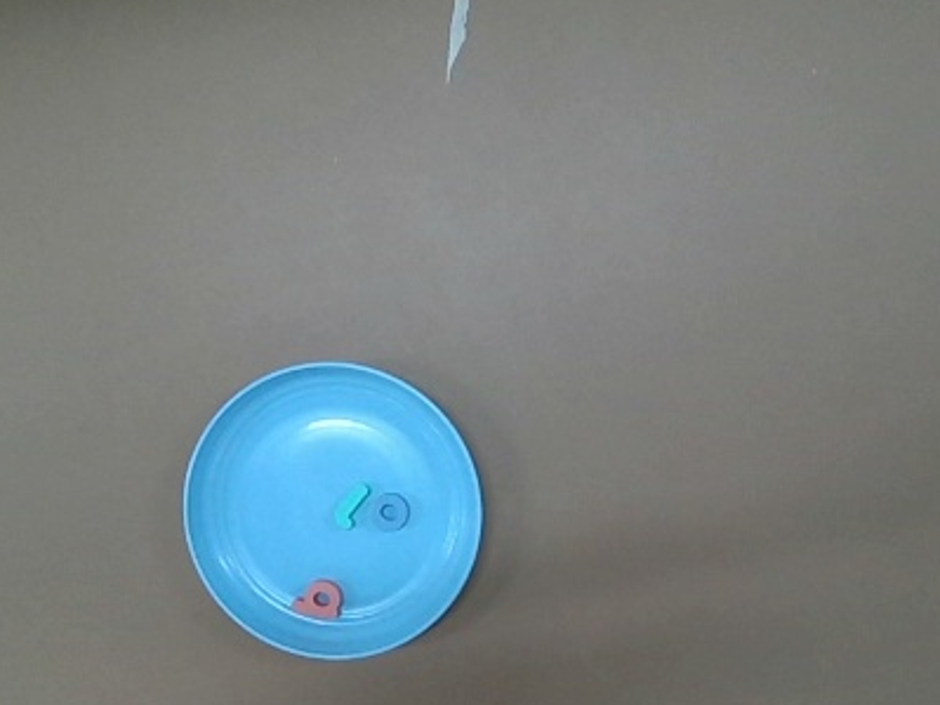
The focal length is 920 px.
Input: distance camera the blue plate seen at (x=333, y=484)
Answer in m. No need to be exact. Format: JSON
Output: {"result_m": 0.61}
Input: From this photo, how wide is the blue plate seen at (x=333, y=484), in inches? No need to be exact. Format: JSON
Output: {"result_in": 8}
